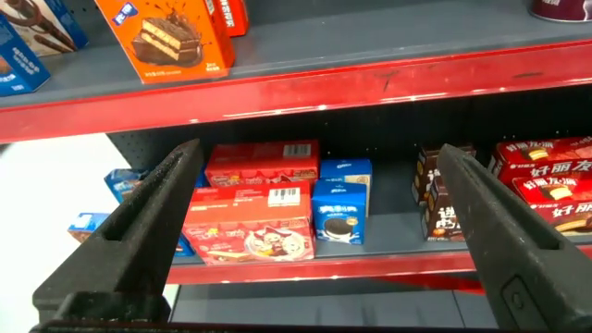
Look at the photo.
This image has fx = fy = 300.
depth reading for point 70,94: 34.2 cm
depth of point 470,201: 10.3 cm
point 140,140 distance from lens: 79.2 cm
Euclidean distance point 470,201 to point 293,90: 24.4 cm
